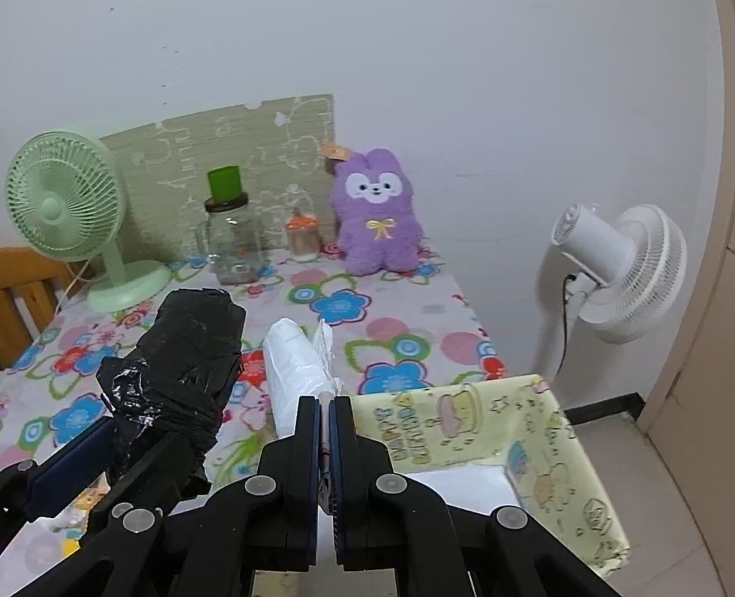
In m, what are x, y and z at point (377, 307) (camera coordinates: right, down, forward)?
(0.014, 0.012, 0.531)

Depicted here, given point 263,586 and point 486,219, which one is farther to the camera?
point 486,219

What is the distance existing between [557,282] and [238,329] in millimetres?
862

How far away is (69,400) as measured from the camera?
1.202 ft

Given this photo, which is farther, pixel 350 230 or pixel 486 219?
pixel 486 219

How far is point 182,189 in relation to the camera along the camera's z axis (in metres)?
0.653

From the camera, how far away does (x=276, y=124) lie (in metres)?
0.623

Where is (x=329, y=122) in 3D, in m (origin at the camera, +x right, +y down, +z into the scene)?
(-0.061, -0.313, 0.633)

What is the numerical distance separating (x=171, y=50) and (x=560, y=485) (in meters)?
0.795

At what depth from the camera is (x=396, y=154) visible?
67.5 cm

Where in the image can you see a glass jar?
(234, 246)

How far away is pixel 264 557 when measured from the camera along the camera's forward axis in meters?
0.062

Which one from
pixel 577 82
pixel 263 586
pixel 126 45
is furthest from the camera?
pixel 577 82

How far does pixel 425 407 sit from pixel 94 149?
526mm

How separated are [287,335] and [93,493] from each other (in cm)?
25.2

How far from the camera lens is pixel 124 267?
2.138 feet

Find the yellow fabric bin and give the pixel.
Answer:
(562, 446)

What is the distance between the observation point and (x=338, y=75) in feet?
1.938

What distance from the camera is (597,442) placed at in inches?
43.85
